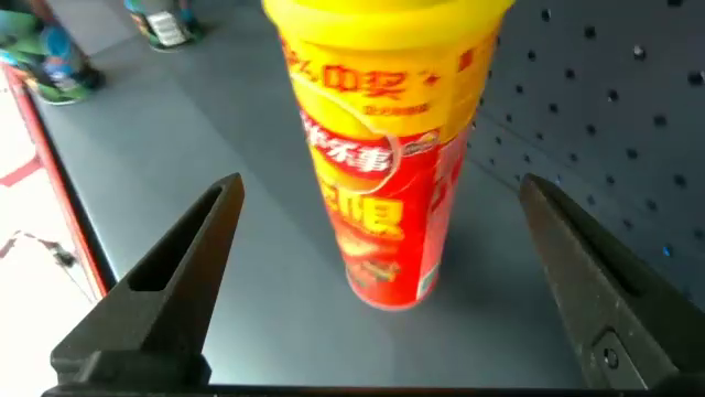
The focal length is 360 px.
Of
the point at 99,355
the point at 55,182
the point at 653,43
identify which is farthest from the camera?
the point at 55,182

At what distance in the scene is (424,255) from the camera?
0.608ft

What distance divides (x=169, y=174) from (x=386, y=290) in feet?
0.80

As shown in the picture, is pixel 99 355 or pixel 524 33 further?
pixel 524 33

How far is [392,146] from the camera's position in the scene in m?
0.11

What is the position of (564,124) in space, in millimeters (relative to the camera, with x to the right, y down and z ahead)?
(131, -48, 227)

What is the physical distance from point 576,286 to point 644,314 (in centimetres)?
2.1

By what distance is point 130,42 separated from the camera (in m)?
0.48

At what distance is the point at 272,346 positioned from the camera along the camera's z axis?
0.806 feet

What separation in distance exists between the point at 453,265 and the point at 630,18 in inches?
6.86

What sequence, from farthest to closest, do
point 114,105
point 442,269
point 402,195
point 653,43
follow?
point 114,105
point 442,269
point 653,43
point 402,195

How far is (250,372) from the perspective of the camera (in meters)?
0.24

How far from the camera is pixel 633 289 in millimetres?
79

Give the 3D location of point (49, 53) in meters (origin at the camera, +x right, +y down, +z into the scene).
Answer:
(-0.315, -0.153, 0.373)

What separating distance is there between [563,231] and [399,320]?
170 millimetres

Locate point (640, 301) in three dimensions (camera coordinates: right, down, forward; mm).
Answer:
(59, 21, 75)

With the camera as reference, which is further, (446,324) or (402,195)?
(446,324)

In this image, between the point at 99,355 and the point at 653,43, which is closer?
the point at 99,355

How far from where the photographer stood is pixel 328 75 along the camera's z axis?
9.6cm

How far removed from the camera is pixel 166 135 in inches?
14.70

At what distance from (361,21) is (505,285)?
228 millimetres

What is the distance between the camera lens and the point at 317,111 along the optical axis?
0.11 metres

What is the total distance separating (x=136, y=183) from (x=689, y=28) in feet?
1.30
